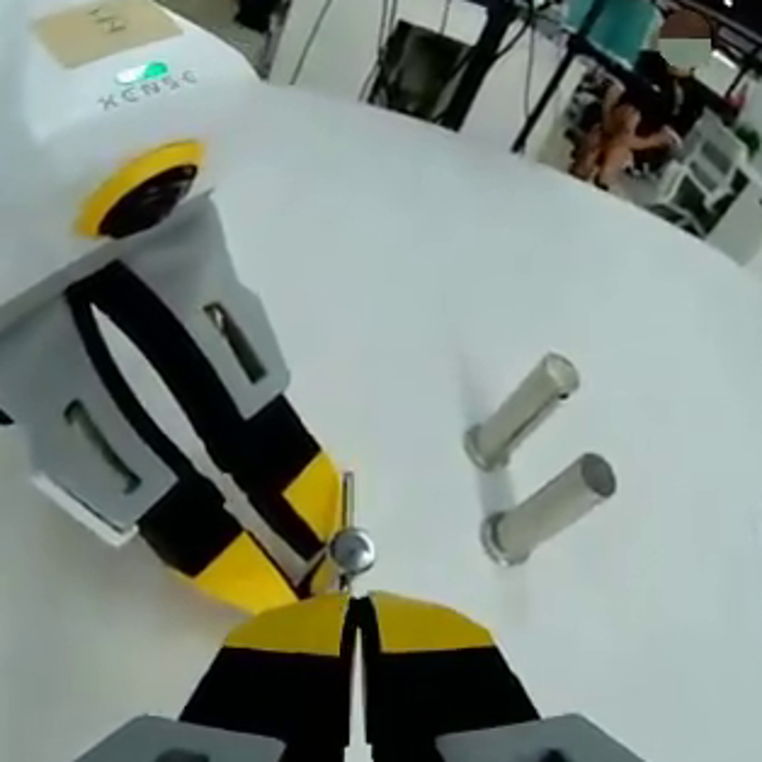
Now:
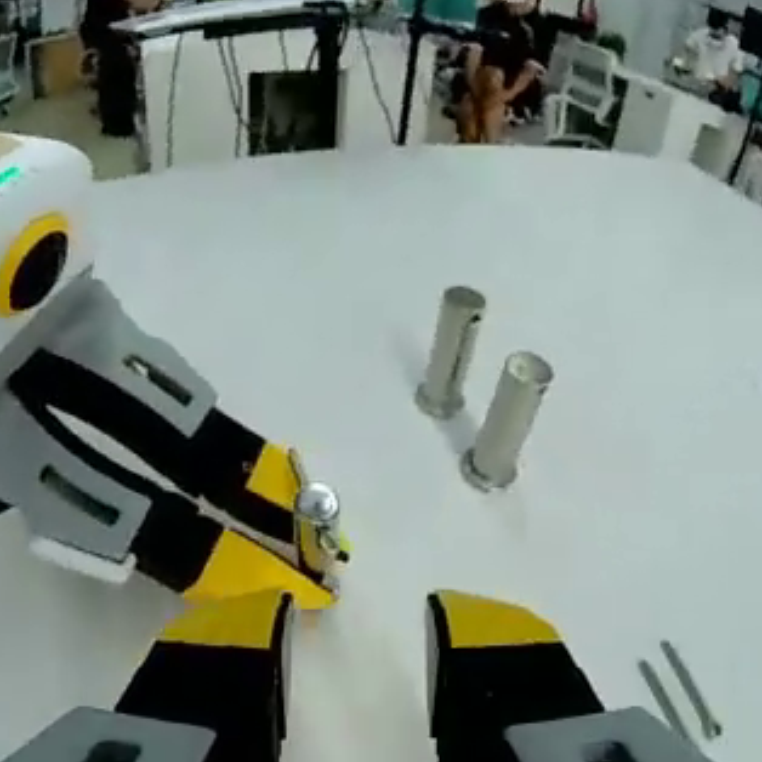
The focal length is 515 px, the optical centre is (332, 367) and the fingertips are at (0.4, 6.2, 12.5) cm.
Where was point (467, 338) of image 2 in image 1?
[544, 409]
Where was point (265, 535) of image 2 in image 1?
[284, 546]
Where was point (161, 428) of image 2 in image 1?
[218, 396]
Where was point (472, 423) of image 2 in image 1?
[510, 488]
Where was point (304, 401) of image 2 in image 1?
[362, 393]
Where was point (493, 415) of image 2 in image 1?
[539, 499]
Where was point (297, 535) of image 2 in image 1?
[315, 564]
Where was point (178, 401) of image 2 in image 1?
[246, 374]
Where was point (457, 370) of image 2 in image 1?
[519, 432]
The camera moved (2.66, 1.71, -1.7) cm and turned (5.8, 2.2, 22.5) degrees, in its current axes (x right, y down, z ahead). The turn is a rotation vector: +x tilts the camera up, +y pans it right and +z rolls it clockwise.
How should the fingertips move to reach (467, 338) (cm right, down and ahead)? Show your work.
Match in image 1: (544, 409)
Lens distortion: too large to triangulate
Depth by eye: about 22.2 cm
Right of the camera = (x - centre x) * depth / focal length = (467 - 332) * 22.2 / 515 = 5.8 cm
Down from the camera = (y - centre y) * depth / focal length = (338 - 367) * 22.2 / 515 = -1.3 cm
Offset = (right, down, depth) - fingertips = (5.8, -1.3, 22.2) - (0.4, 6.2, 12.5) = (5.4, -7.5, 9.7) cm
If I closed now, would that point be between the fingertips? no
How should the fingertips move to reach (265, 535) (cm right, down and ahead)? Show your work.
Match in image 1: (284, 546)
Lens distortion: small
With the camera's turn undone = (284, 546) rotated by (-5.8, -2.2, -22.5) degrees = (348, 615)
Shift in x = 348 - 265 = 83 px
Pixels from centre = 348 - 332 = 16 px
Depth = (focal length * move right - pixels from centre * move ahead) / shift = (515 * 2.66 - 16 * (-1.7)) / 83 = (1369.9 - (-27.2)) / 83 = 1397.1 / 83 = 16.8 cm
Right of the camera: about -2.3 cm
Down from the camera: about 5.7 cm
Offset = (right, down, depth) - fingertips = (-2.3, 5.7, 16.8) - (0.4, 6.2, 12.5) = (-2.7, -0.5, 4.3) cm
If I closed now, would that point be between the fingertips? no
